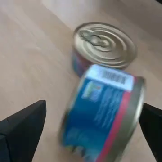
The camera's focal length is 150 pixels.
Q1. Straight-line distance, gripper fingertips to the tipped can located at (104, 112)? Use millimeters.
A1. 17

